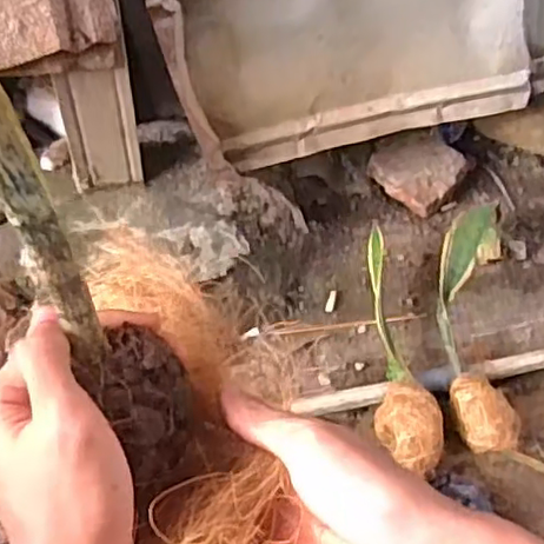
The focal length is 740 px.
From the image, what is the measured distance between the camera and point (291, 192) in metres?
1.026

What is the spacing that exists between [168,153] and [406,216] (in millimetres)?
356

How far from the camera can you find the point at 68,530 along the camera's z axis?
0.277 meters

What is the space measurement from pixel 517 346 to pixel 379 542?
0.676 metres

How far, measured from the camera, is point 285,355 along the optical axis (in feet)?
2.901

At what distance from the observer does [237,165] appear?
0.921 metres

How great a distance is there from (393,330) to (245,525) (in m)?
0.629

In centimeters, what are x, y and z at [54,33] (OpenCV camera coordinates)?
(-19.4, -21.3, 66.0)

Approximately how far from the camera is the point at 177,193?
88.9 centimetres

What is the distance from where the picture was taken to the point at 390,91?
2.938 ft

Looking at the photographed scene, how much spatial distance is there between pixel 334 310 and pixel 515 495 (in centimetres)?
30.0

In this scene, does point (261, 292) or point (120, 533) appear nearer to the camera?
point (120, 533)

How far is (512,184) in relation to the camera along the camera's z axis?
109.5 cm

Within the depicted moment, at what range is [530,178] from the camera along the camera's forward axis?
1.108 metres

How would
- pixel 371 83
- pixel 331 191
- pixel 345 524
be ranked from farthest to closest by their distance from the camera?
pixel 331 191
pixel 371 83
pixel 345 524

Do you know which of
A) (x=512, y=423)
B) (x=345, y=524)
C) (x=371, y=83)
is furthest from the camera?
(x=371, y=83)

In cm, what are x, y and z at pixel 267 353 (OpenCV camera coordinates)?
(-0.5, 9.5, 88.2)

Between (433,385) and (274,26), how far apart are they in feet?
1.499

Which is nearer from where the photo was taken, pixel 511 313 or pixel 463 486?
pixel 463 486

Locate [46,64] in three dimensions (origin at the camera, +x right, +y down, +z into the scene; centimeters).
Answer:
(-21.3, -19.7, 70.1)

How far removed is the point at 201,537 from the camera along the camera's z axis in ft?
0.998

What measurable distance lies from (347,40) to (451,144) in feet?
1.059

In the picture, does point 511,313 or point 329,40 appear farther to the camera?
point 511,313
